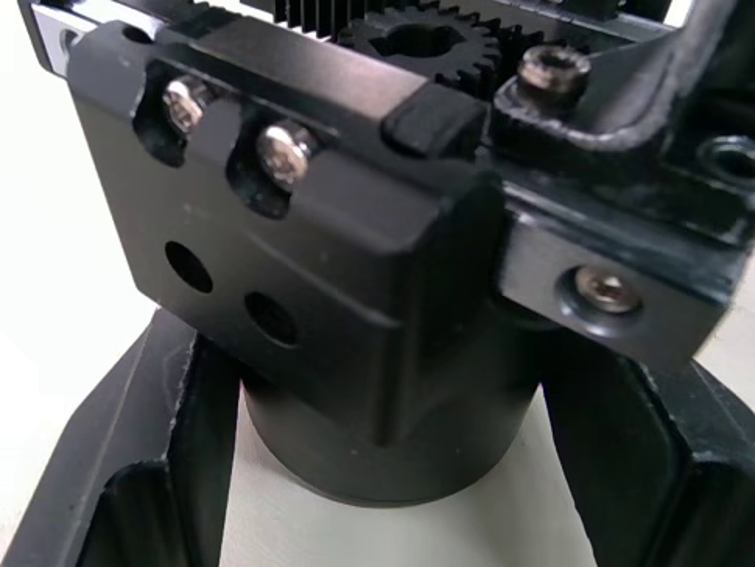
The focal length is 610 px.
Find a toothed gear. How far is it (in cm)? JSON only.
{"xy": [442, 44], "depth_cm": 6.3}
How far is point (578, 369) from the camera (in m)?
0.073
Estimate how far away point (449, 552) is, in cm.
8.7
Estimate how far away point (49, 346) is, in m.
0.108
